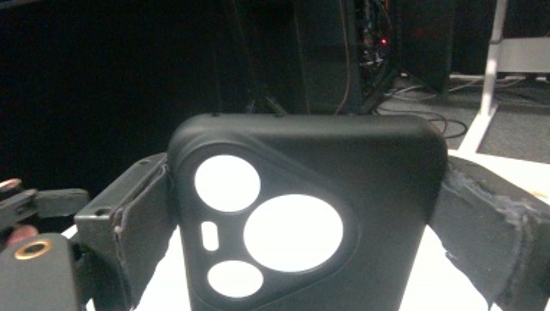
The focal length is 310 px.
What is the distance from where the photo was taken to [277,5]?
1.30 m

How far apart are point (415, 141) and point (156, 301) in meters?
0.36

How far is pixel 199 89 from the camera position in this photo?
1422 millimetres

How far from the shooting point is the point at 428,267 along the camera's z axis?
31.6 cm

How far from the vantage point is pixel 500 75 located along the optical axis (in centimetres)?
179.3

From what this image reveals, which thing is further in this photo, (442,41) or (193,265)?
(442,41)

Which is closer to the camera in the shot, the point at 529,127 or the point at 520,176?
the point at 520,176

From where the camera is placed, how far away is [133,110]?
1152 millimetres

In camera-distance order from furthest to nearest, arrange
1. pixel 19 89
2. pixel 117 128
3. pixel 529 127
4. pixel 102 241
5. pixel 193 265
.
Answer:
pixel 529 127
pixel 117 128
pixel 19 89
pixel 193 265
pixel 102 241

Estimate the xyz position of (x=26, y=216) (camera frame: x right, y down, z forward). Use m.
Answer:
(-0.210, 0.052, 0.260)

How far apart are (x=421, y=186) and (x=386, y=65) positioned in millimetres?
2016

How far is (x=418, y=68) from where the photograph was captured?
1815 mm

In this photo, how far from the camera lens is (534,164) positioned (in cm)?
42.9

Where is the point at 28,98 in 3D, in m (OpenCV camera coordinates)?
(-0.705, -0.162, 0.873)

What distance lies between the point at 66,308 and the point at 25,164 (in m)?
1.09

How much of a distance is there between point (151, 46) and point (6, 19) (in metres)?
0.45

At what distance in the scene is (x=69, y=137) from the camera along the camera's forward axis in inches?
38.58
